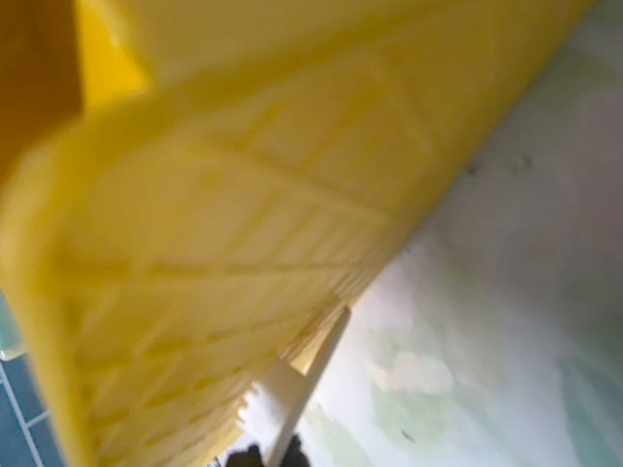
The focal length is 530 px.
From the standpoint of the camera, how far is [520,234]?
0.299 feet

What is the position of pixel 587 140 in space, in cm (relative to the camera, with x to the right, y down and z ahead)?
(3.7, -1.2, 7.6)

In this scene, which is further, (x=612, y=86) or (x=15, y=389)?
(x=15, y=389)

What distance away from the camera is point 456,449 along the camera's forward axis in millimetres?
131

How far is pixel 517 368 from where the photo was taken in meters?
0.105

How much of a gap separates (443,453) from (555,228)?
2.73 inches

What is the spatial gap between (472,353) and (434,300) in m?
0.011

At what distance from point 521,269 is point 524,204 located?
0.038 feet

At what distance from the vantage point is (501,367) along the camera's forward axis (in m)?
0.108

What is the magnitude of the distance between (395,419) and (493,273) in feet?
0.201

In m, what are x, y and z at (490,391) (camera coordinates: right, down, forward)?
(0.034, 0.028, 0.113)

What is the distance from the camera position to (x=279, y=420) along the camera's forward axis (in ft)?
0.305

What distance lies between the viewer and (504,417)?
0.373ft

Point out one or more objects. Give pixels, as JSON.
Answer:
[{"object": "bottom drawer", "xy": [212, 248]}]

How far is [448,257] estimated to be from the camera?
4.18 inches

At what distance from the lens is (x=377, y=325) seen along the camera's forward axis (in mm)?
135
